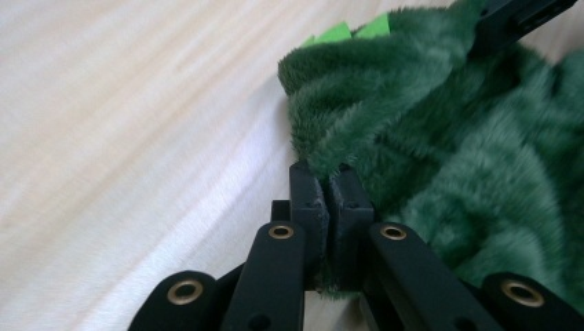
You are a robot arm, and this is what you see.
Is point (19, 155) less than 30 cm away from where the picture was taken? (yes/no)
yes

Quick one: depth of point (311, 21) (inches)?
approximately 7.2 in

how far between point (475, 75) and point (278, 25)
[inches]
approximately 4.4 in

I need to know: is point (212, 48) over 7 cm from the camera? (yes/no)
yes

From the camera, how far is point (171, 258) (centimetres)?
approximately 12.0 cm

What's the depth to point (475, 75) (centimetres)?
approximately 14.4 cm

